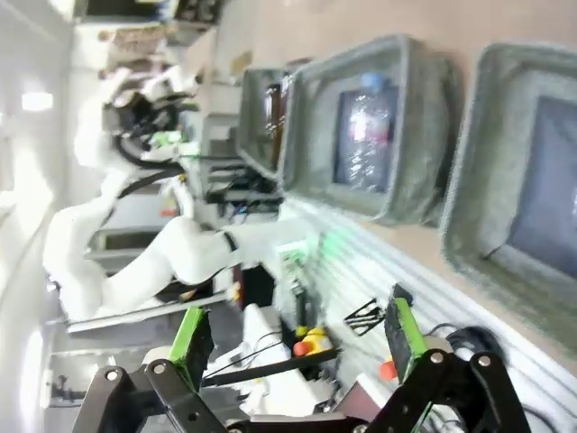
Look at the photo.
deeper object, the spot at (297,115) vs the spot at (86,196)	the spot at (86,196)
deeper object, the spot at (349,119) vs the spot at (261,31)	the spot at (261,31)
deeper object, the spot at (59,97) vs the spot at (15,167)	the spot at (59,97)
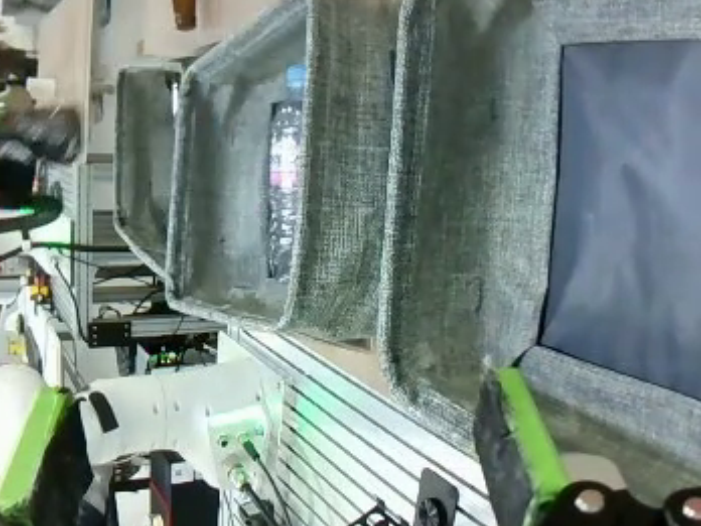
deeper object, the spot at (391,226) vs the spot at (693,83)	the spot at (391,226)
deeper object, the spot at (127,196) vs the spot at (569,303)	the spot at (127,196)
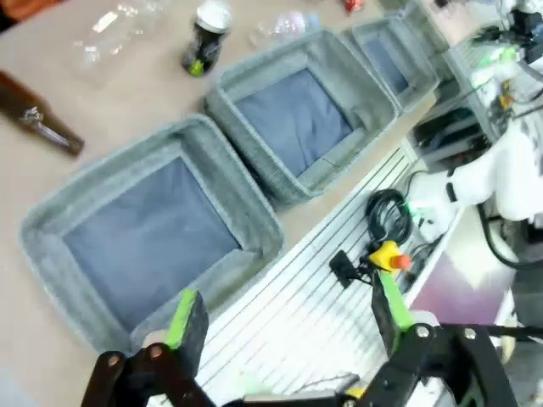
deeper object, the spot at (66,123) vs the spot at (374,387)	the spot at (66,123)
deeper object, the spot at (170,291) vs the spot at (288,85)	the spot at (288,85)
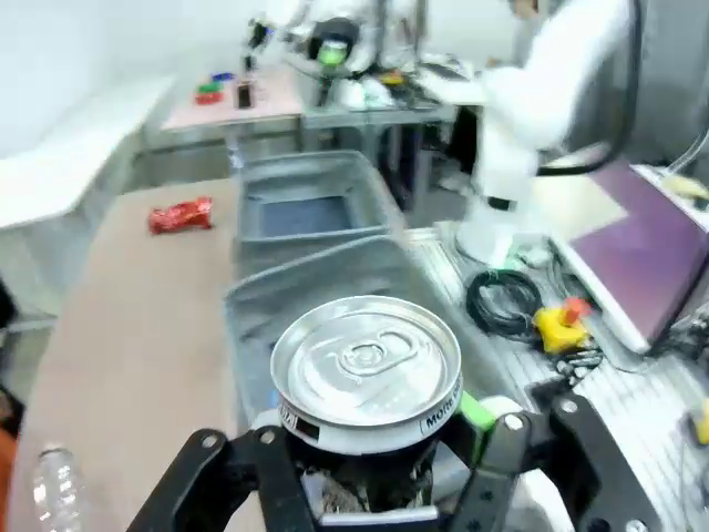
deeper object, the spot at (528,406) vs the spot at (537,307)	the spot at (537,307)
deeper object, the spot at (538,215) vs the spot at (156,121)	the spot at (156,121)
